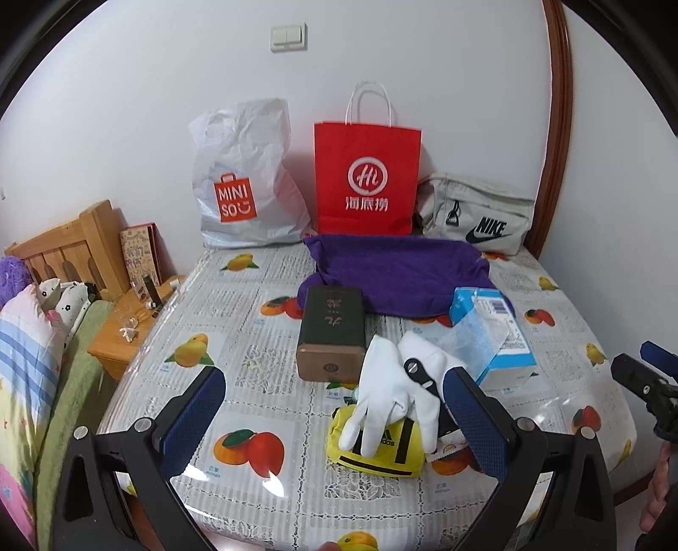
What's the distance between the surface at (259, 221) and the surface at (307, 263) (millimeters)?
It's about 136 mm.

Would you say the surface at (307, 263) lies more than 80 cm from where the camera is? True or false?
false

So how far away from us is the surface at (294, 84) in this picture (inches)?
Depth: 19 in.

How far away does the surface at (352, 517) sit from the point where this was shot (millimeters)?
186 mm.

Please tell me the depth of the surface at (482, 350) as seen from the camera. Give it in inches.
Depth: 11 in.

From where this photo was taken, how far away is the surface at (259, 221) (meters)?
Roughly 0.51 m from the viewpoint.

